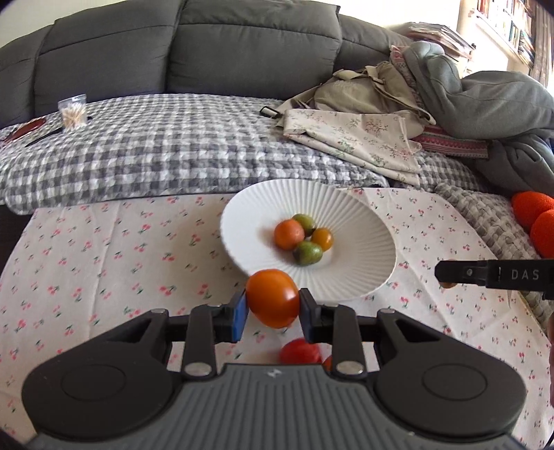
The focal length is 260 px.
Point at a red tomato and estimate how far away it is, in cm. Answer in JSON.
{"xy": [297, 352], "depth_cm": 19.7}
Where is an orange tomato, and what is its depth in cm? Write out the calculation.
Location: (272, 293)
Edges: (269, 269), (276, 328)
Apparent size = sqrt((276 - 269)^2 + (328 - 269)^2) = 59 px
True size: about 3.4 cm
Depth = focal length * true size / apparent size = 260 * 3.4 / 59 = 15.0 cm
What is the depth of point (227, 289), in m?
0.267
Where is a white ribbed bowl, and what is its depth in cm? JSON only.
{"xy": [360, 260], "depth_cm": 29.9}
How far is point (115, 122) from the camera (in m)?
0.443
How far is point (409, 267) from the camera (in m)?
0.327
